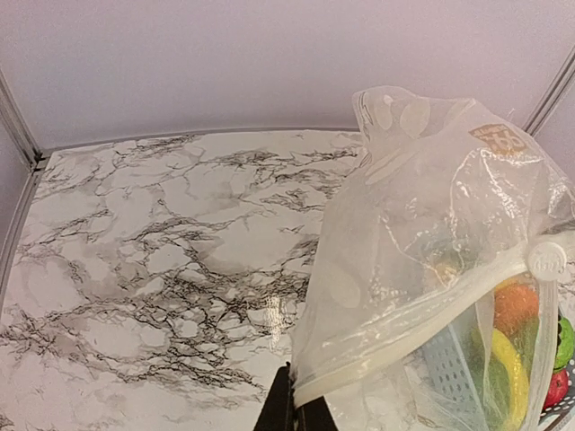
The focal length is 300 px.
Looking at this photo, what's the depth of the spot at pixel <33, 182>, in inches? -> 16.3
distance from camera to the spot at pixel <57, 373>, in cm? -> 25.8
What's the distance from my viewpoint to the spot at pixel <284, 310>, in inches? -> 13.8
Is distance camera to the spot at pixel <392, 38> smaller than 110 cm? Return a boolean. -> True
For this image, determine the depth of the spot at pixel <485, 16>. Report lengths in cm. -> 39.2
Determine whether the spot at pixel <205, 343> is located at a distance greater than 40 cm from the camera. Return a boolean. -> False
